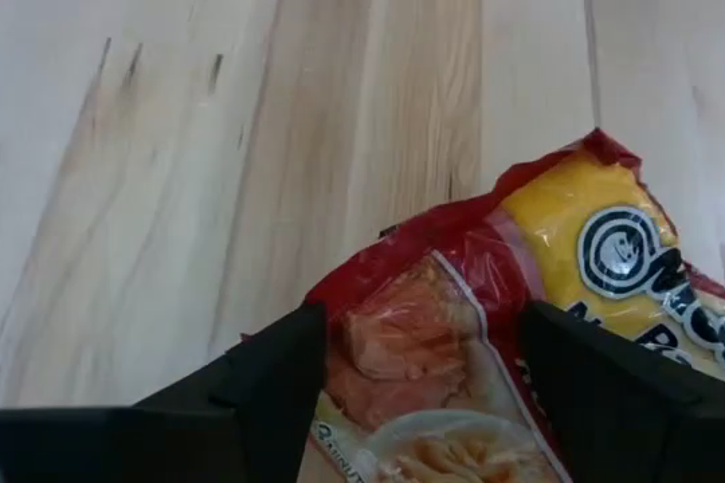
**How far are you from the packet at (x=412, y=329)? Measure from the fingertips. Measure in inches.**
0.5 in

